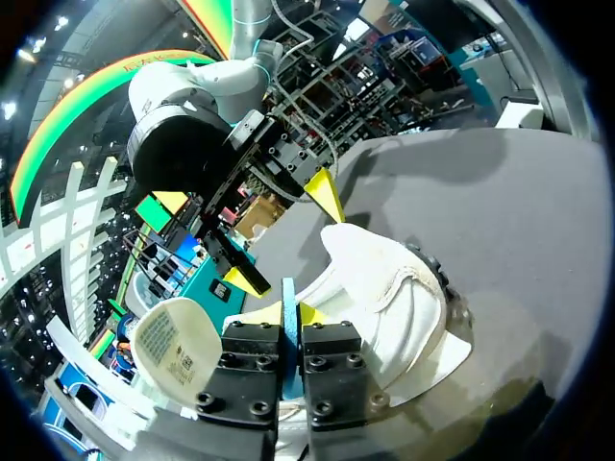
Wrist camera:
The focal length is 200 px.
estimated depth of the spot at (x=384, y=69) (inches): 70.0
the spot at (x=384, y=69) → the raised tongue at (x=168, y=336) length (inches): 113.8
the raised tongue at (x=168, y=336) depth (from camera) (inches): 4.0
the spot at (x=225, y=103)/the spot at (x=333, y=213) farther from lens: spot at (x=225, y=103)
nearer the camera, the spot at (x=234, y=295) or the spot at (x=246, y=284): spot at (x=246, y=284)
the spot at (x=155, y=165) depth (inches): 4.4
